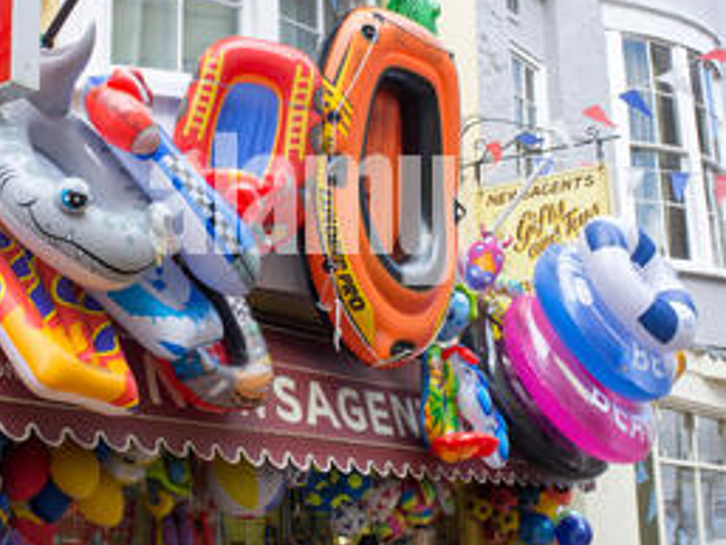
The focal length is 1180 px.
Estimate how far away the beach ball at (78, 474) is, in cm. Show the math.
Endpoints: (75, 447), (75, 503)
Real size ≈ 24.5 cm
Size in pixels = 503 - 447 = 56 px
Depth = focal length · real size / size in pixels = 1180 · 24.5 / 56 = 516.2 cm
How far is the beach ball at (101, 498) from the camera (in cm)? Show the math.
Endpoints: (119, 482), (90, 525)
Real size ≈ 23.3 cm
Size in pixels = √((119 - 90)² + (525 - 482)²) = 52 px
Depth = focal length · real size / size in pixels = 1180 · 23.3 / 52 = 528.7 cm
